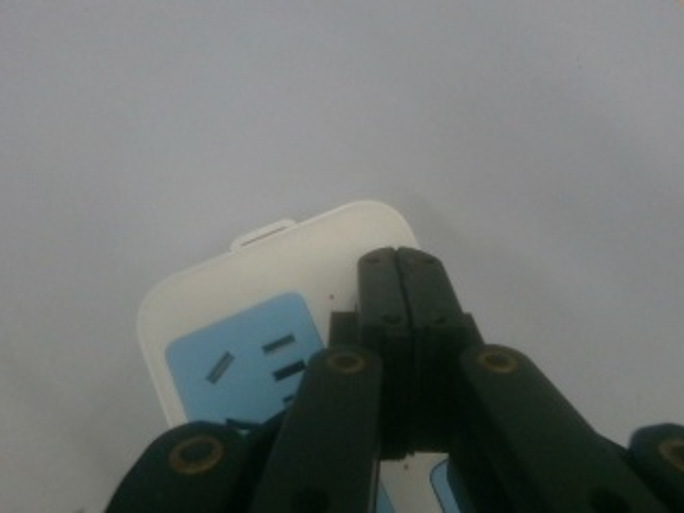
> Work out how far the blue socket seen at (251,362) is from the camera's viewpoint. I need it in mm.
~110 mm
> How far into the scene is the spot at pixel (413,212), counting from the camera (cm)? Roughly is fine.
~15 cm
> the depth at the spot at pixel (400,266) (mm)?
~107 mm
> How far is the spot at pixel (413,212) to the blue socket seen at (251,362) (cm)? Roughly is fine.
~7 cm
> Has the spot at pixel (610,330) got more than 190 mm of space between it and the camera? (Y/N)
N
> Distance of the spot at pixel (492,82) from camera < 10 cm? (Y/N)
N
